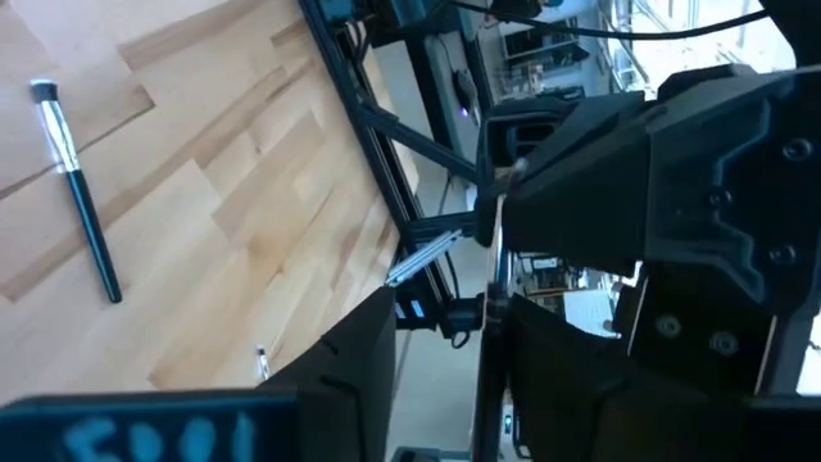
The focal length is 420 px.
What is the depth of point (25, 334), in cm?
21.5
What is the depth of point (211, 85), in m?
0.36
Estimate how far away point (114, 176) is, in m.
0.27
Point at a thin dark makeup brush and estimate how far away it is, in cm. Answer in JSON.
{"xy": [503, 265], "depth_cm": 9.6}
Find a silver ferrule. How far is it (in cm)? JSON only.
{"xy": [58, 136], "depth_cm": 24.0}
